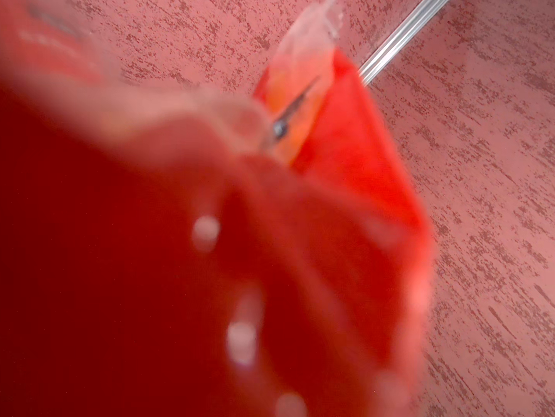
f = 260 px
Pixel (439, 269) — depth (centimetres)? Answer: about 67.0 centimetres
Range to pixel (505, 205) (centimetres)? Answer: about 62.0 centimetres
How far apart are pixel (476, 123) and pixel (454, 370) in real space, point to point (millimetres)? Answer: about 523 millimetres
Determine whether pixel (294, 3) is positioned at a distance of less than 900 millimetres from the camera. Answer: yes
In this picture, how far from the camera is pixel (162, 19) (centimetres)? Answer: about 37.5 centimetres
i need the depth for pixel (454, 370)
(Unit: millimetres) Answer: about 644 millimetres
